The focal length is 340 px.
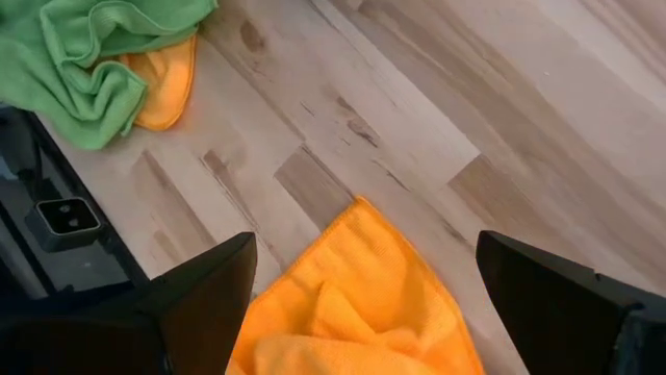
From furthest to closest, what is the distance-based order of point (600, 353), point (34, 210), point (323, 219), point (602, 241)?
point (34, 210), point (323, 219), point (602, 241), point (600, 353)

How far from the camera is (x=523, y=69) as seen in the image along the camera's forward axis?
0.23 m

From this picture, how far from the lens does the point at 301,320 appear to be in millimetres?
283

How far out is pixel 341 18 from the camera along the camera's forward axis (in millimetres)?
266

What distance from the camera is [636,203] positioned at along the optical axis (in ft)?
0.69

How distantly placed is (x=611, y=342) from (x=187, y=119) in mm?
338

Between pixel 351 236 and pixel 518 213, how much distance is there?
0.12 m

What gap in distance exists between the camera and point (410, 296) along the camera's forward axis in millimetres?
251

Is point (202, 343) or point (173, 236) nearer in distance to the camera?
point (202, 343)

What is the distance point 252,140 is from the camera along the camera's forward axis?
0.983 feet

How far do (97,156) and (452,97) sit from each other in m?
0.37

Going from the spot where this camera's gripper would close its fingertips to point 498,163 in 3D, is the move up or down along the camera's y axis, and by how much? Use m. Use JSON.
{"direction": "up", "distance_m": 0.036}

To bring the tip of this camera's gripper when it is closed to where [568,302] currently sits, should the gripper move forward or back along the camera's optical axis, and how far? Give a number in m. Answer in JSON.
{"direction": "back", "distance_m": 0.039}

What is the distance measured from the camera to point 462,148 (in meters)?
0.24

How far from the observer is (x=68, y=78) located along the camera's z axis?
1.012 feet

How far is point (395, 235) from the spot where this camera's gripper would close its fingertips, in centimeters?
15.4

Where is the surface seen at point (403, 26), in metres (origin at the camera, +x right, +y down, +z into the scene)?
(0.047, -0.120, 0.251)

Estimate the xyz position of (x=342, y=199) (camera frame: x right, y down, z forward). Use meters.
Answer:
(0.003, 0.009, 0.275)

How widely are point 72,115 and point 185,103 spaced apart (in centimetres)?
11.5

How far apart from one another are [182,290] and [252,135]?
0.24 m

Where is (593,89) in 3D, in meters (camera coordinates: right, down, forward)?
(0.163, -0.063, 0.214)

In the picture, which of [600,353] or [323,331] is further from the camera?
[323,331]

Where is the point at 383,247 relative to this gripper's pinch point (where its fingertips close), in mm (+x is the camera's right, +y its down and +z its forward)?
(23, 27, 152)

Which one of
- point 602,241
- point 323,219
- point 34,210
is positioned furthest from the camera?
point 34,210

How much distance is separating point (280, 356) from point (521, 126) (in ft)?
0.76

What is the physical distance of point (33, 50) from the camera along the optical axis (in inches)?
12.22

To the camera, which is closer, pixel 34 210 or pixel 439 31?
pixel 439 31
